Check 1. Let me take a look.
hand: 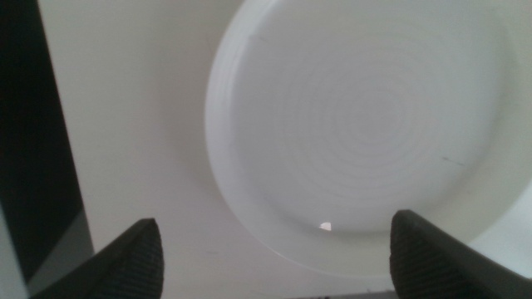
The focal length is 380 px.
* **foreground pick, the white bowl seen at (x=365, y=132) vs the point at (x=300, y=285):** white bowl seen at (x=365, y=132)
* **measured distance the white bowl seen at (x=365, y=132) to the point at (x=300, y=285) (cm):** 11.0
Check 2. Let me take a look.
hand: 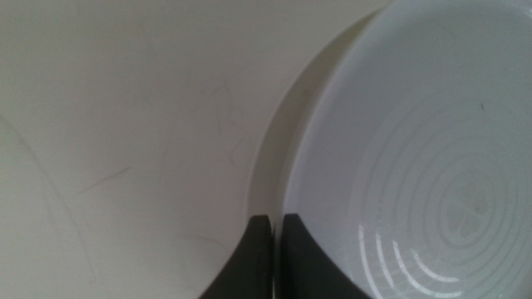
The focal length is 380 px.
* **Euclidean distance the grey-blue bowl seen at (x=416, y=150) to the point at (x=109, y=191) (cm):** 11.3
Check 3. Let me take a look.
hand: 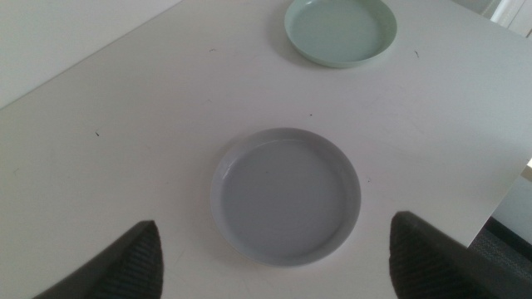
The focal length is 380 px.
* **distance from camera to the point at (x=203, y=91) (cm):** 62.6
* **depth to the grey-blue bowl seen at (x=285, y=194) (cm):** 49.2
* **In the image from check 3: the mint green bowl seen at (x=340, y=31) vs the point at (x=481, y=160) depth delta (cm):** 16.8
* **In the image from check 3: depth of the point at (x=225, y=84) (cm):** 63.3
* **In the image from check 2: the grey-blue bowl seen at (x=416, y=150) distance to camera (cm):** 13.7
